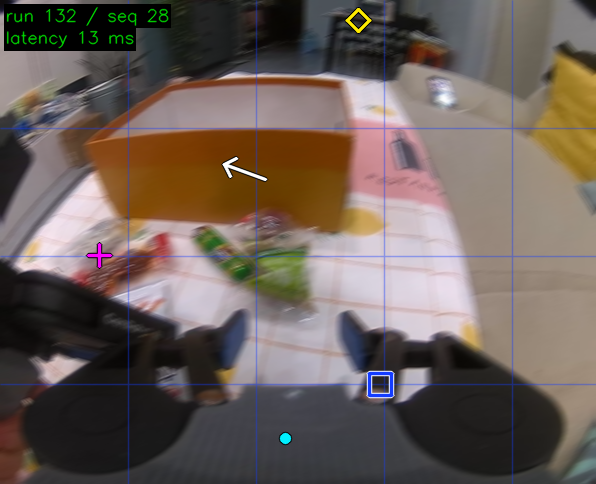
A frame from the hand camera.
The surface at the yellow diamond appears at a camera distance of 2.205 m.
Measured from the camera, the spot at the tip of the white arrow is 0.245 m away.
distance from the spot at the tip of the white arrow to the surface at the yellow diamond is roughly 3.227 m
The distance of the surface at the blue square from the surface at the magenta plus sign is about 0.307 m.
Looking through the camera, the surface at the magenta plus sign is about 0.255 m away.
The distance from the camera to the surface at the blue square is 0.063 m.
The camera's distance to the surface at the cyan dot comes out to 0.044 m.
